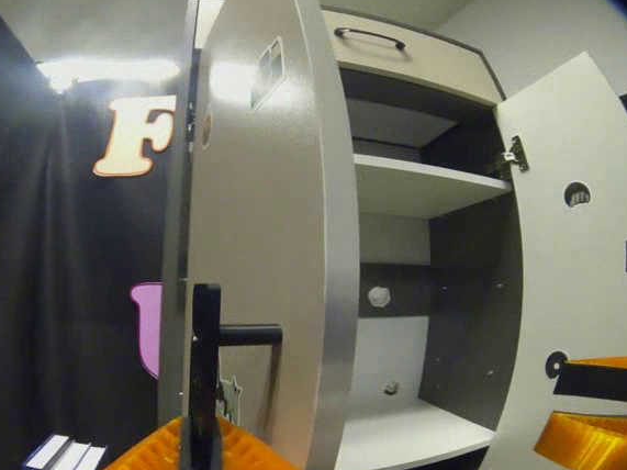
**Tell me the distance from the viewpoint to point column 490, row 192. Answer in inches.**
21 inches

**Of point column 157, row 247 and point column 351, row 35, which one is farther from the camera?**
Point column 157, row 247

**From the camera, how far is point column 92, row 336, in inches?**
29 inches

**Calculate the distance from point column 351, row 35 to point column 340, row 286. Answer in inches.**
20 inches

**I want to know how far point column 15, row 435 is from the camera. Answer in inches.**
19 inches

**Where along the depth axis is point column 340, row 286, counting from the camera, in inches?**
4 inches

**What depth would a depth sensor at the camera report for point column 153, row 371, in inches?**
30 inches

